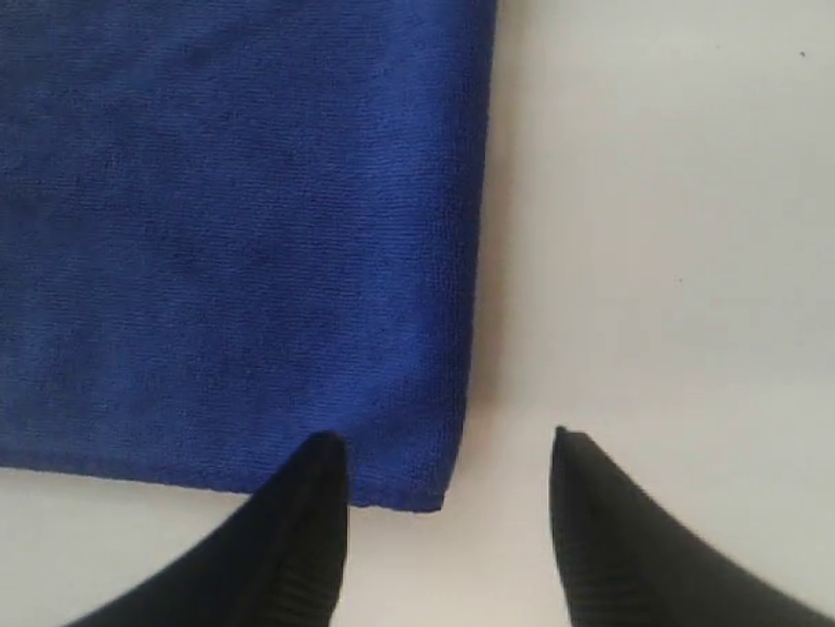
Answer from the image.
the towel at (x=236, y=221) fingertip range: 10.1 cm
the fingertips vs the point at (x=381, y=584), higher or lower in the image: higher
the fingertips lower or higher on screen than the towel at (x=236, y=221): lower
